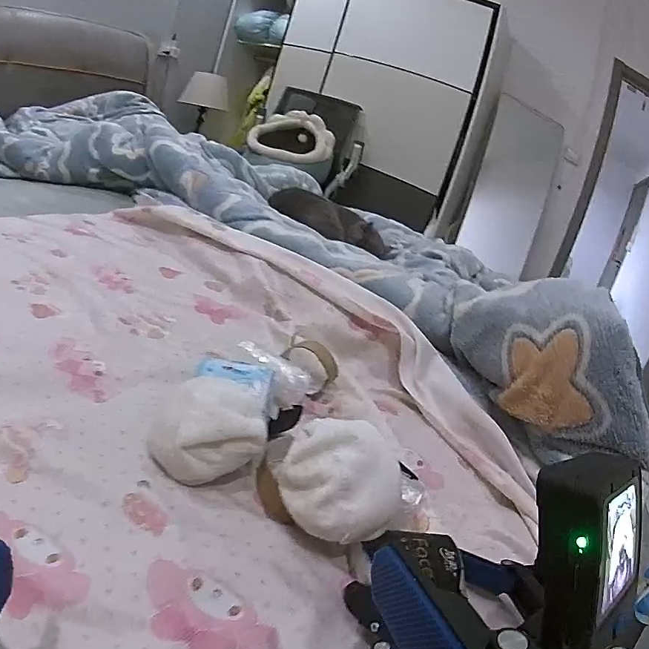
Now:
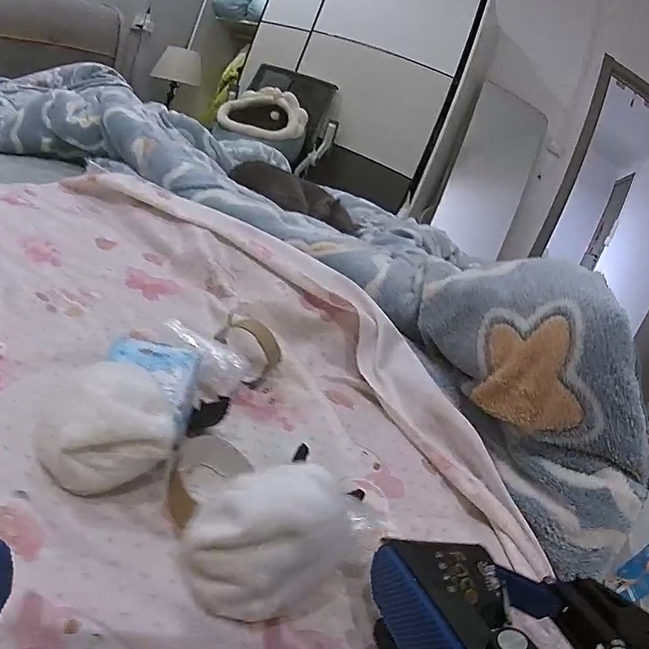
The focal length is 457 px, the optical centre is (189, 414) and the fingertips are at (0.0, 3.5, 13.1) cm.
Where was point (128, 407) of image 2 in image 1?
[231, 411]
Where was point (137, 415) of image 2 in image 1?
[239, 418]
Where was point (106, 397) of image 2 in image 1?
[213, 403]
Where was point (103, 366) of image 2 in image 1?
[199, 379]
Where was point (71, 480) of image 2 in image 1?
[185, 472]
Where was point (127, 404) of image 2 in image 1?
[230, 409]
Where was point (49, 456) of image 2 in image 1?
[164, 453]
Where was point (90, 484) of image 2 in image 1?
[201, 475]
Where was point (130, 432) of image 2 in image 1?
[235, 431]
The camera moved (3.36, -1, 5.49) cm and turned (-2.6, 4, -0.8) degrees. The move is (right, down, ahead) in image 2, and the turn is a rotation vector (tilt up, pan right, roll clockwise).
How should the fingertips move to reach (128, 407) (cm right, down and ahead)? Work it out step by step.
Same point in image 1: (231, 411)
Lens distortion: small
Corrected for the turn = (231, 411) rotated by (2.6, -4, 0.8) degrees = (199, 391)
Parallax in x = 199 − 128 = 71 px
Pixels from centre = 199 − 189 = 10 px
Depth = (focal length × move right − pixels from centre × move ahead) ÷ parallax = (457 × 3.36 − 10 × 5.49) ÷ 71 = (1535.52 − 54.9) ÷ 71 = 1480.62 ÷ 71 = 20.9 cm
Right of the camera = (x − centre x) × depth ÷ focal length = (128 − 189) × 20.9 ÷ 457 = -2.8 cm
Down from the camera = (y − centre y) × depth ÷ focal length = (407 − 414) × 20.9 ÷ 457 = -0.3 cm
Offset = (right, down, depth) − fingertips = (-2.8, -0.3, 20.9) − (0.0, 3.5, 13.1) = (-2.8, -3.8, 7.8) cm
Between the fingers? no
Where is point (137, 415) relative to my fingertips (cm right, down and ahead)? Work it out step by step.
Same point in image 1: (239, 418)
Lens distortion: small
Corrected for the turn = (239, 418) rotated by (2.6, -4, 0.8) degrees = (207, 398)
Parallax in x = 207 − 137 = 70 px
Pixels from centre = 207 − 189 = 18 px
Depth = (focal length × move right − pixels from centre × move ahead) ÷ parallax = (457 × 3.36 − 18 × 5.49) ÷ 70 = (1535.52 − 98.82) ÷ 70 = 1436.7 ÷ 70 = 20.5 cm
Right of the camera = (x − centre x) × depth ÷ focal length = (137 − 189) × 20.5 ÷ 457 = -2.3 cm
Down from the camera = (y − centre y) × depth ÷ focal length = (415 − 414) × 20.5 ÷ 457 = 0.0 cm
Offset = (right, down, depth) − fingertips = (-2.3, 0.0, 20.5) − (0.0, 3.5, 13.1) = (-2.3, -3.5, 7.4) cm
Between the fingers? no
